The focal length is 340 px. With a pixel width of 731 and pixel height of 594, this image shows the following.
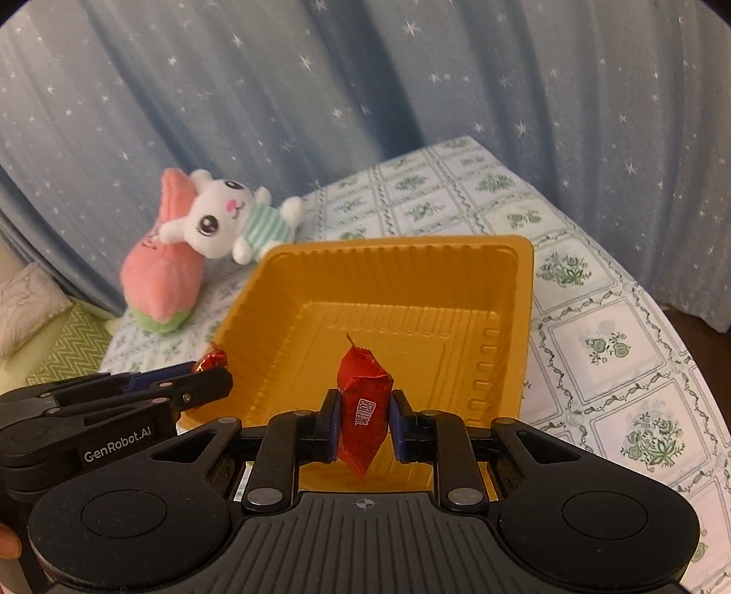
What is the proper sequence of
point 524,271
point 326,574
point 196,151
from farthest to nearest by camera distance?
point 196,151, point 524,271, point 326,574

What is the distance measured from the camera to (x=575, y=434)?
0.198 meters

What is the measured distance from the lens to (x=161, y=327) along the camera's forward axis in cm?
44.9

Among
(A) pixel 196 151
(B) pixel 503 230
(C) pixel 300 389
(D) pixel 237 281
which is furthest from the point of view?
(A) pixel 196 151

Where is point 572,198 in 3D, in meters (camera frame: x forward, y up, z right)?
(0.621, 0.260, 0.458)

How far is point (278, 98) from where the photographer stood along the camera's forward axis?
55.1 cm

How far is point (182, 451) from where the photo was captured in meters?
0.075

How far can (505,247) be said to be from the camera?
24.3 cm

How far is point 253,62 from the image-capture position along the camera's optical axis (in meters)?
0.497

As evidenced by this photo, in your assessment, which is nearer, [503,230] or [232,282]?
[503,230]

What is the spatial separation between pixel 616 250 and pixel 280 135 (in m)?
0.821

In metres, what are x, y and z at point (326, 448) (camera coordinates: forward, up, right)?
(0.092, -0.038, -0.011)

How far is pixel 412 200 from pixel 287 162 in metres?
0.357

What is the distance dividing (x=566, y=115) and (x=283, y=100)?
54.4cm

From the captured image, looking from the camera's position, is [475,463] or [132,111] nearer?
[475,463]

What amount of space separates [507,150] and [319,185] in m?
0.397

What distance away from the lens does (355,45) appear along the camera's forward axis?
0.469 meters

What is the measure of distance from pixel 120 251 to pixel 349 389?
1209 mm

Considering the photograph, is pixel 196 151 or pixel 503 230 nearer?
pixel 503 230

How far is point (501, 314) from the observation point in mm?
275

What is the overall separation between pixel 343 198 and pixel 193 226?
245 mm

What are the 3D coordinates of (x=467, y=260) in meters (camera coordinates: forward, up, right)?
(0.267, 0.045, 0.084)

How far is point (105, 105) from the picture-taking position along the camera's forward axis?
53.2cm
